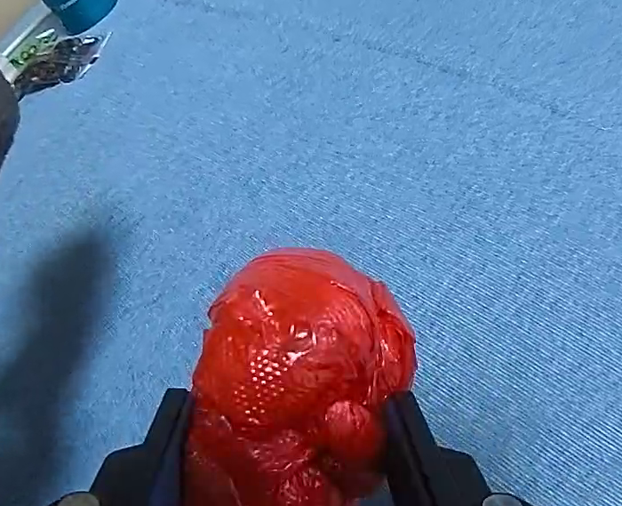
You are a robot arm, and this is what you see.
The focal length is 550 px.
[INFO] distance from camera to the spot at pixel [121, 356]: 24.8 cm.
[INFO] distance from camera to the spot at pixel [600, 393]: 16.5 cm.
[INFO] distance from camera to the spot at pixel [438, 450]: 9.1 cm.
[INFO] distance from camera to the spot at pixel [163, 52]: 39.4 cm.
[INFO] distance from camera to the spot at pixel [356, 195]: 24.8 cm.
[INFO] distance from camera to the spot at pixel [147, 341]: 24.7 cm.
